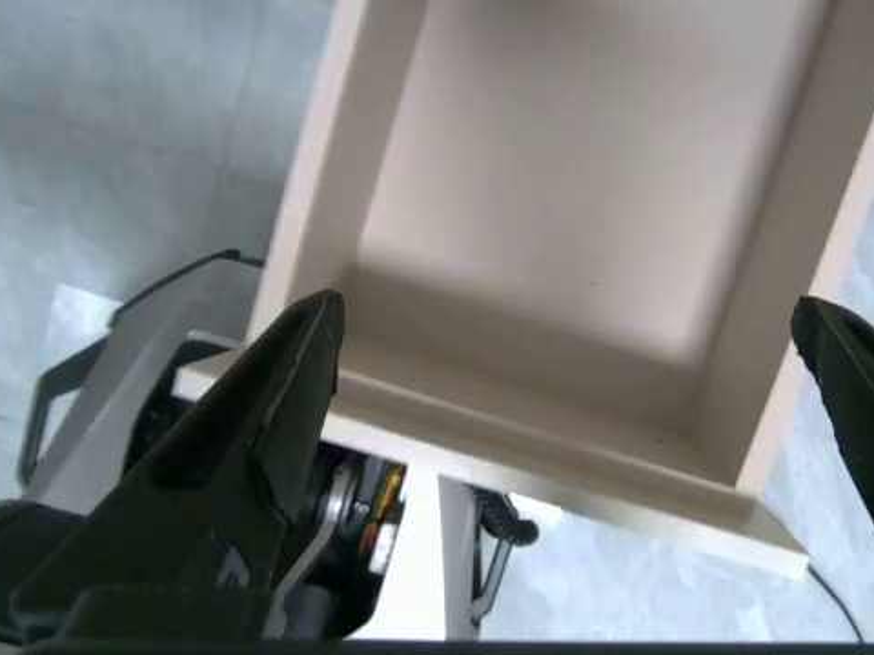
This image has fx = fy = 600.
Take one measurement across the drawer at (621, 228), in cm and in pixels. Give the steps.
Actual size ≈ 34.0 cm
Edges: (298, 151), (838, 281)
Size in pixels = √((838 - 298)² + (281 - 151)²) = 555 px
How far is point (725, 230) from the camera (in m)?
0.496
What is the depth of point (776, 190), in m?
0.464
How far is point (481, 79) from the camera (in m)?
0.479
